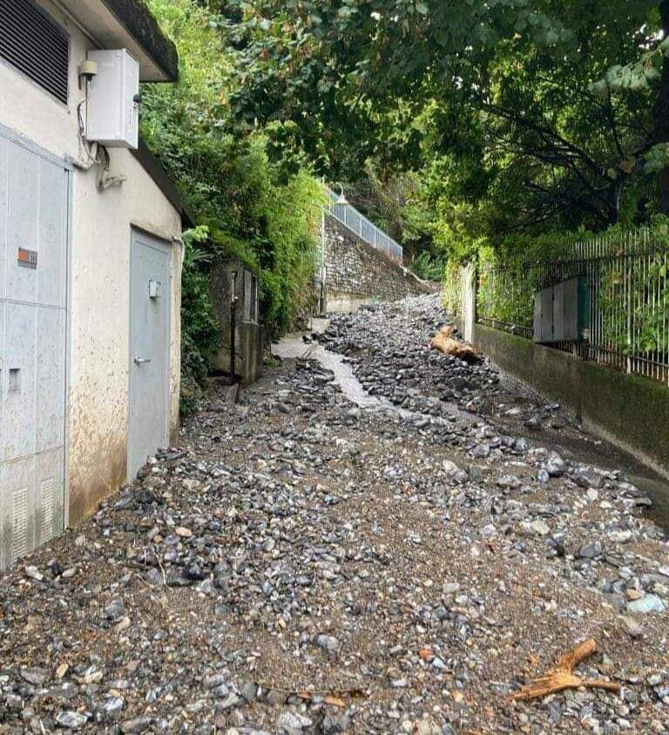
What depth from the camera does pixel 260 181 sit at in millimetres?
10859

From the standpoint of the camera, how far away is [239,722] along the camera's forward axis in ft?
8.46

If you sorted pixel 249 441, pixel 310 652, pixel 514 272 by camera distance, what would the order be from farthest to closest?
pixel 514 272, pixel 249 441, pixel 310 652

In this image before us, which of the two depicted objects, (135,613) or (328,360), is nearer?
(135,613)

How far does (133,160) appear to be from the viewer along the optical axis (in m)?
5.06

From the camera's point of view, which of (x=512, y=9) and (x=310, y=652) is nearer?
(x=310, y=652)

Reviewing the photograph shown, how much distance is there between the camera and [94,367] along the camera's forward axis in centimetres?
446

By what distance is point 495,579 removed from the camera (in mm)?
3875

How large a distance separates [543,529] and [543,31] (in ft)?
13.3

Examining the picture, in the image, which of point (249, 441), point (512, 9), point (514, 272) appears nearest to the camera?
point (512, 9)

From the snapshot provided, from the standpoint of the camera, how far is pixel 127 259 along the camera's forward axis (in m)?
4.98

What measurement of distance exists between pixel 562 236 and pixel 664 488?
535cm

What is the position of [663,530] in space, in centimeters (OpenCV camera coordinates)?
(258, 128, 502)

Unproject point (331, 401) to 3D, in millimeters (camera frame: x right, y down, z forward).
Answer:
(-43, 470, 8969)

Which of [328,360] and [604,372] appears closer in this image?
[604,372]

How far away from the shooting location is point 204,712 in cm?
262

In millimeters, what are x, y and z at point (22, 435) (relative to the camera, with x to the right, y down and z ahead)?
(-1767, 387, 3621)

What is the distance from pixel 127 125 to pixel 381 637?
361cm

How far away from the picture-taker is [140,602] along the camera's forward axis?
342 centimetres

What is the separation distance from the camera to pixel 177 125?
978 centimetres

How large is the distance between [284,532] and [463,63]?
599cm

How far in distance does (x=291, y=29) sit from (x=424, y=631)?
6.61 meters

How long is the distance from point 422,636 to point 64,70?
13.2ft
